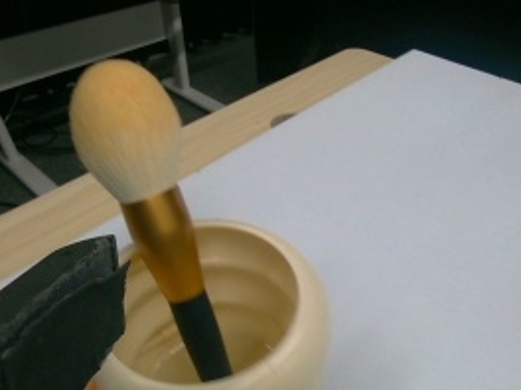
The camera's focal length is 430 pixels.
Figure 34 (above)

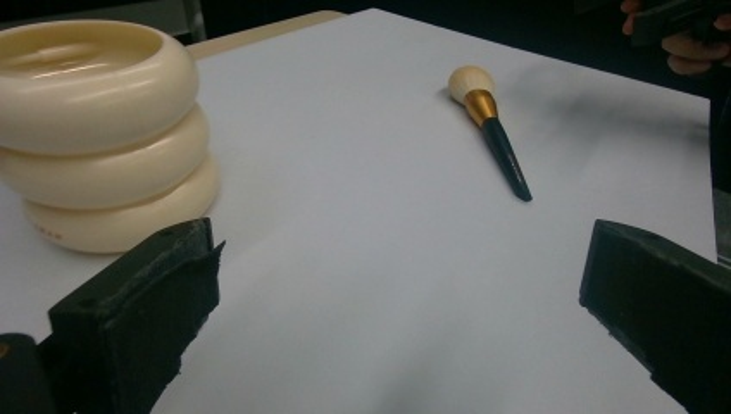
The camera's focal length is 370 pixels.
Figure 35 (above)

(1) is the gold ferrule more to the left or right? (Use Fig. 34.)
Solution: left
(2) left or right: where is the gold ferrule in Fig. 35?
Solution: right
